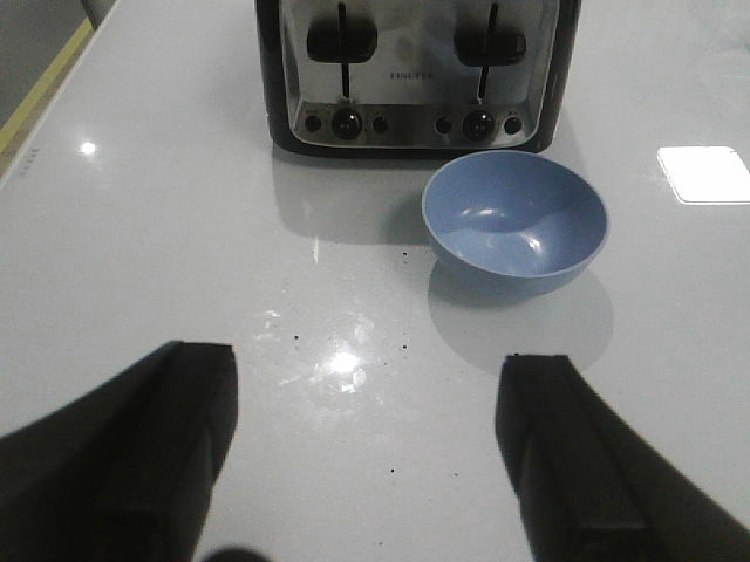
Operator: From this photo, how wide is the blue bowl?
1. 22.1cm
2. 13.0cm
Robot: 2
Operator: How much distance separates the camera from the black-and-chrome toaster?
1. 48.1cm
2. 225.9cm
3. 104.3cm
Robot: 1
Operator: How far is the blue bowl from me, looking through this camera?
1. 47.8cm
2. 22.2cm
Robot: 1
